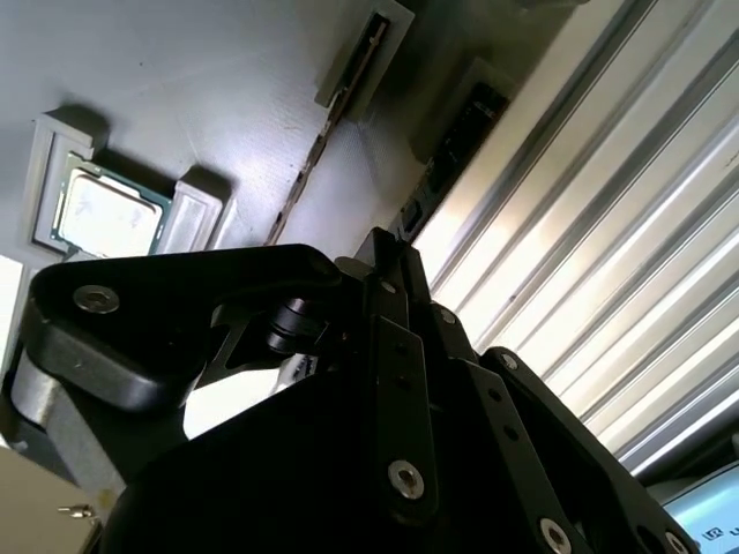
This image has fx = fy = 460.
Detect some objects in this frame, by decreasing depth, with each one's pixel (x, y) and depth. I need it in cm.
1. ribbed aluminum profile: [592, 237], 19.3 cm
2. gray plastic holder: [195, 215], 16.8 cm
3. gray plastic holder: [427, 137], 16.6 cm
4. gray plastic holder: [59, 133], 15.4 cm
5. gray plastic holder: [401, 17], 12.6 cm

